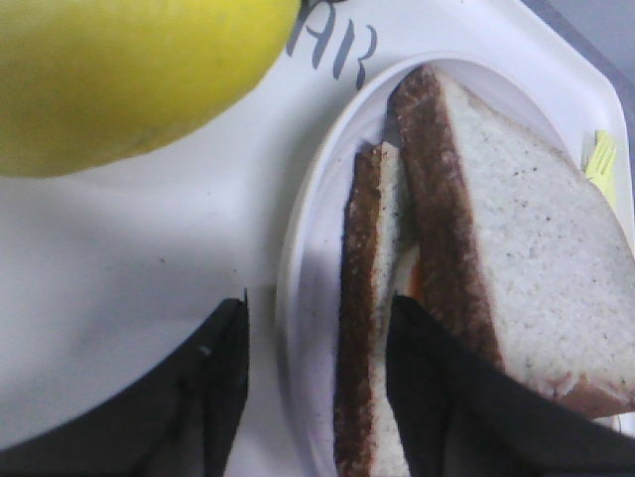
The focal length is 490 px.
Which is closer to the camera if you compare point (77,168) and point (404,84)?
(a) point (77,168) (b) point (404,84)
Answer: a
In the actual world, point (472,171) is how far from point (499,395)?
(a) 4in (b) 2in (c) 7in (d) 15in
Answer: a
What's the z-distance of point (555,253) from the camera?
(a) 7in (b) 2in (c) 11in (d) 4in
Answer: a
ok so point (472,171) and point (479,444), which one is further away from the camera in this shot
(a) point (479,444) (b) point (472,171)
Answer: b
